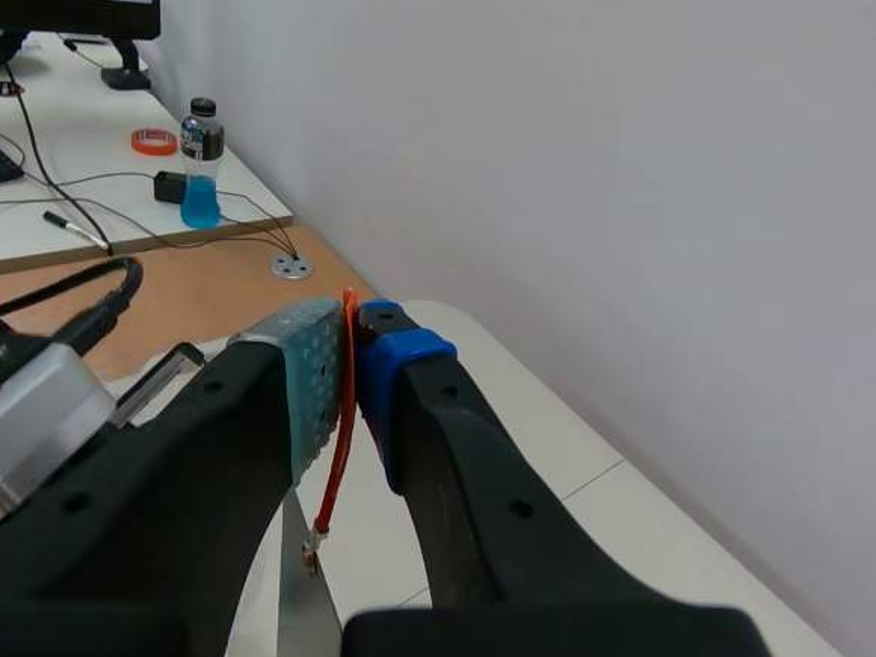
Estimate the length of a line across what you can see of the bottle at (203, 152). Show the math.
Real size ≈ 22.3 cm
Edge pixels: (203, 98), (203, 227)
Size in the image = 227 - 98 = 129 px
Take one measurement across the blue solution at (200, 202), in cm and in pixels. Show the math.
Real size ≈ 9.0 cm
Edge pixels: (200, 177), (200, 228)
Size in the image = 228 - 177 = 51 px
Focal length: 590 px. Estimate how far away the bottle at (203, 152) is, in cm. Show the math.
Distance from the camera = focal length · real size / size in the image = 590 · 22.3 / 129 = 102.0 cm
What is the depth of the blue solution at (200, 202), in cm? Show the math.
Distance from the camera = focal length · real size / size in the image = 590 · 9.0 / 51 = 104.1 cm
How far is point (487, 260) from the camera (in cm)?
80.3
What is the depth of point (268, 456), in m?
0.096
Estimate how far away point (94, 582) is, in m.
0.059
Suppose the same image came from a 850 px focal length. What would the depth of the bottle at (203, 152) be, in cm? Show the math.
Distance from the camera = focal length · real size / size in the image = 850 · 22.3 / 129 = 146.9 cm
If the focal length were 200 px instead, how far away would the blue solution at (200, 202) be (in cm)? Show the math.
Distance from the camera = focal length · real size / size in the image = 200 · 9.0 / 51 = 35.3 cm
